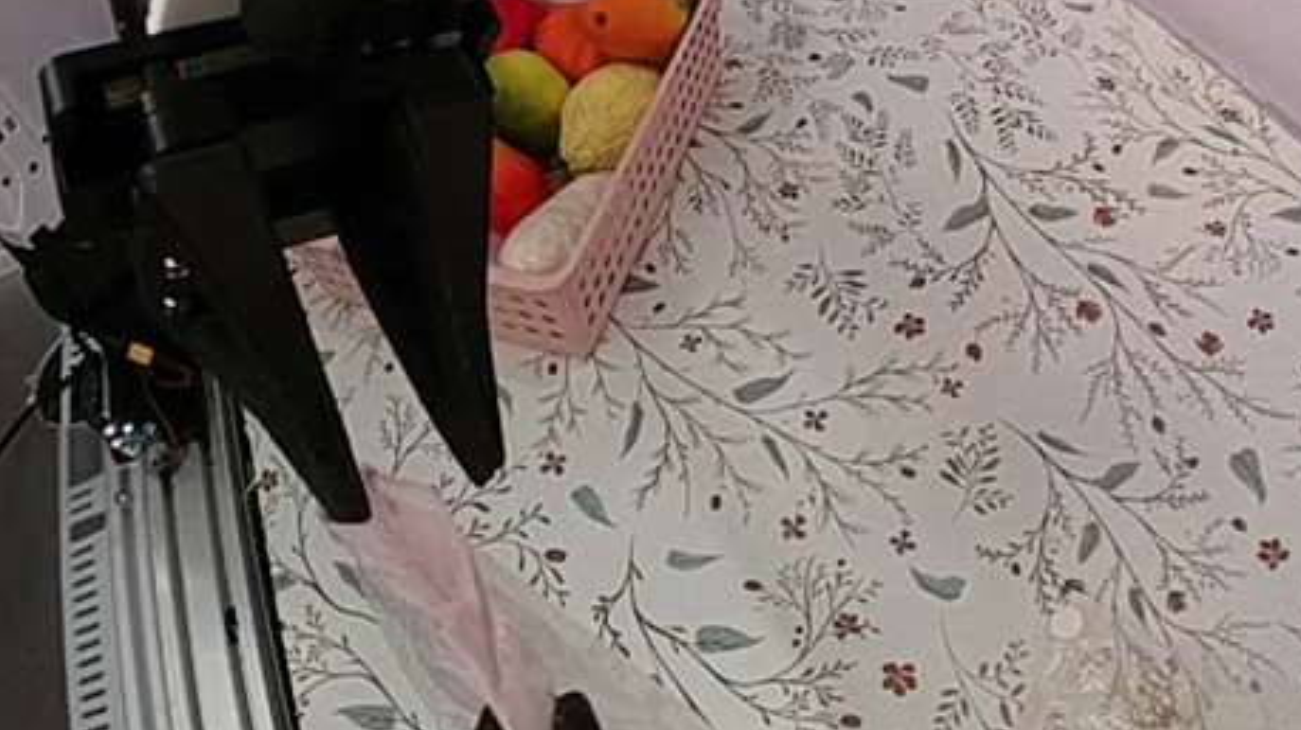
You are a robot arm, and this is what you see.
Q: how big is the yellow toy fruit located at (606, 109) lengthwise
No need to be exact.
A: I'd put the yellow toy fruit located at (606, 109) at 8cm.
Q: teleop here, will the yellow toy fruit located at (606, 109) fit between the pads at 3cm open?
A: nope
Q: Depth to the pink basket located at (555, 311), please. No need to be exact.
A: I'd say 52cm.
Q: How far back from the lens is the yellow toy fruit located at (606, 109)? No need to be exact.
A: 59cm, roughly.
